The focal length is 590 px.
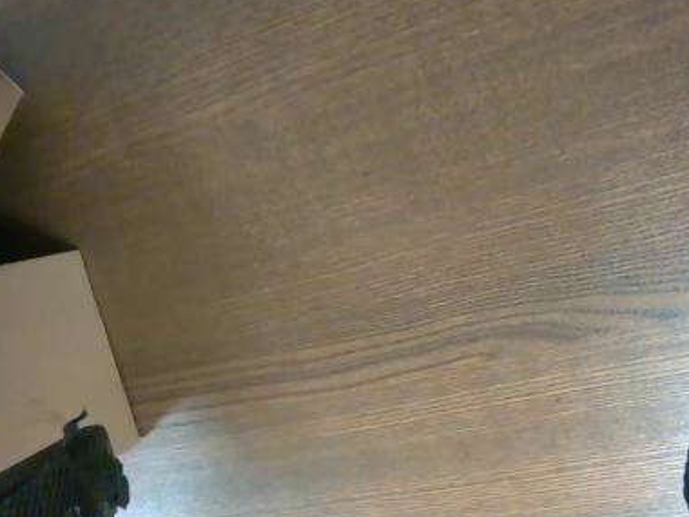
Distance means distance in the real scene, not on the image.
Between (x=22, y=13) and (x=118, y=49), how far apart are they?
7.1cm

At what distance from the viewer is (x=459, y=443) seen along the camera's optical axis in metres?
0.341

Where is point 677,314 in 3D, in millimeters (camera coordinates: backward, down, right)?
(-289, 29, 173)

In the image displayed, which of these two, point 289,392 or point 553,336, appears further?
point 289,392

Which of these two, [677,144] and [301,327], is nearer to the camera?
[677,144]

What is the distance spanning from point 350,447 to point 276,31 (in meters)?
0.248

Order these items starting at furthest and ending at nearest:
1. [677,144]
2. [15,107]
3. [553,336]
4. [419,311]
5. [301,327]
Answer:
[15,107] → [301,327] → [419,311] → [553,336] → [677,144]

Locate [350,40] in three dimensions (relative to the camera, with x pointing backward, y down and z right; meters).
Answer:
(-0.317, -0.118, 0.004)

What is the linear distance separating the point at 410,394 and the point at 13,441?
21.2 cm

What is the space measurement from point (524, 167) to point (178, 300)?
227 millimetres

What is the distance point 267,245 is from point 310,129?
74 mm

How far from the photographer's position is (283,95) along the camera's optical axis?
0.336 meters

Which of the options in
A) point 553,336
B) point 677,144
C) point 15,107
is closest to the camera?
point 677,144

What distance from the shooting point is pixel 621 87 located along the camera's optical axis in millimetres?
278

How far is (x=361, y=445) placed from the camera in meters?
0.362

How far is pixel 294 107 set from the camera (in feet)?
1.099

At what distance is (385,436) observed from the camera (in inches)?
14.00

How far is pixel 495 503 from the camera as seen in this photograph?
1.120 feet

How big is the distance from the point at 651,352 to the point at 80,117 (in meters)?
0.364

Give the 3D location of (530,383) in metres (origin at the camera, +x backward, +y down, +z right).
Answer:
(-0.321, 0.070, 0.104)

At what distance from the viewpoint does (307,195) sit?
0.342 metres

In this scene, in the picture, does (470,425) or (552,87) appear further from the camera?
(470,425)

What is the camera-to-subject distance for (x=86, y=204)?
0.392 metres
